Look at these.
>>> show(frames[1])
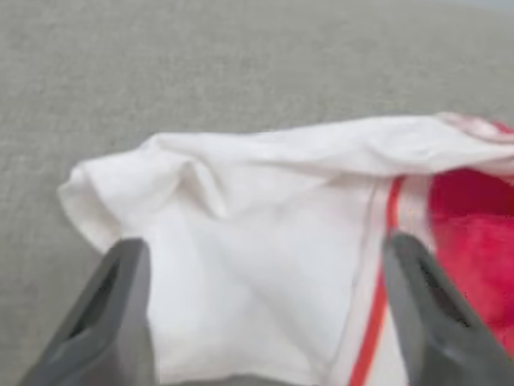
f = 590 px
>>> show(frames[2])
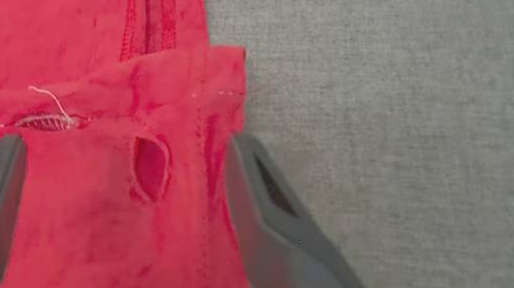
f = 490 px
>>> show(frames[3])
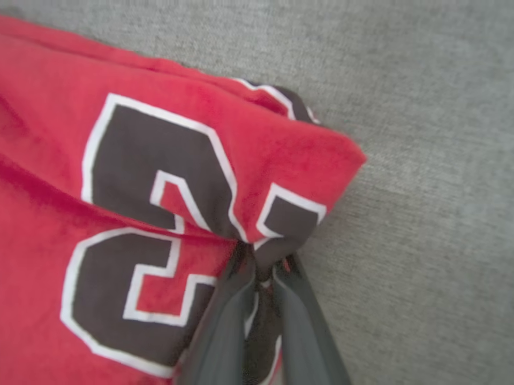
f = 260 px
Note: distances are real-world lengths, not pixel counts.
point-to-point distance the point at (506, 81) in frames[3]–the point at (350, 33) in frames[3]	53 millimeters
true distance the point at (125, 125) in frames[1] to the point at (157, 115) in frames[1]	14 millimeters
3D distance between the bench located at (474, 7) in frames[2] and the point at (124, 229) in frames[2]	146 millimeters
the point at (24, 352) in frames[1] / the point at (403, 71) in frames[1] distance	218 millimeters
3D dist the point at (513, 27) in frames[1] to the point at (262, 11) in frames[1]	159 millimeters
